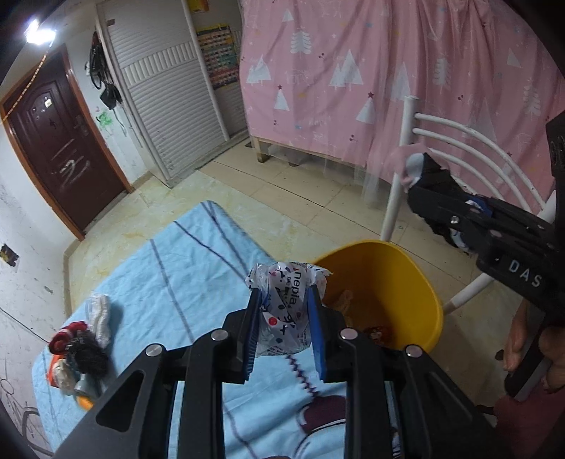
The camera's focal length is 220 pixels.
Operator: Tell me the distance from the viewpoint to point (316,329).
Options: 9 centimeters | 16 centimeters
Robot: 9 centimeters
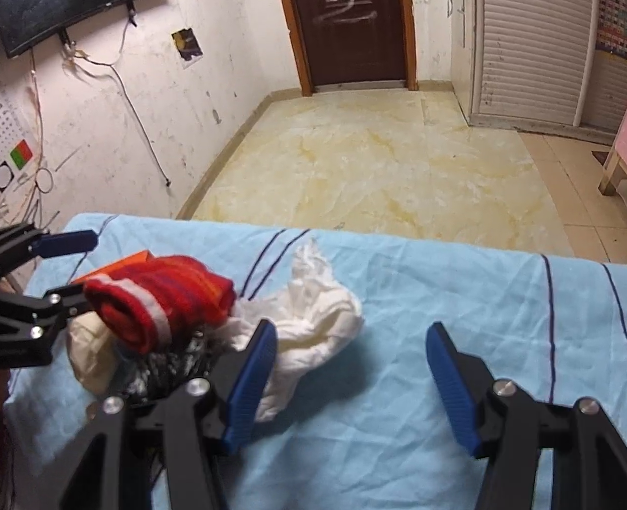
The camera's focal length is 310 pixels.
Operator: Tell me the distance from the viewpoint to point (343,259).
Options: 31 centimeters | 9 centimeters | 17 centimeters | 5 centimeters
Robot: 17 centimeters
